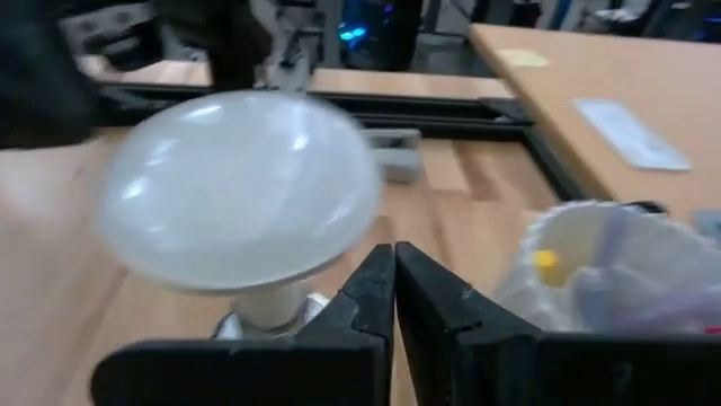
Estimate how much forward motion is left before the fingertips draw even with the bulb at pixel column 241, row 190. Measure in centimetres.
1.8
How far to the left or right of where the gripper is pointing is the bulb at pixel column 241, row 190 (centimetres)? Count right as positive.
-5.0
